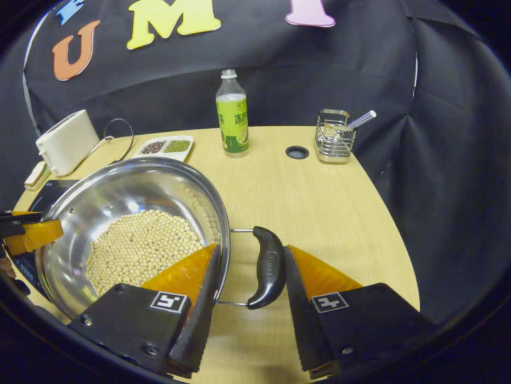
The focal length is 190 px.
Rotate the picture 90 degrees clockwise: which edge, top or bottom, is the pot located at (140, 185) now closer to? Format: JSON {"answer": "top"}
If a marble started at the pot located at (140, 185) and rolled straight toward the right edge of the photo, would it cross the photo's centre line? Format: JSON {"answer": "yes"}
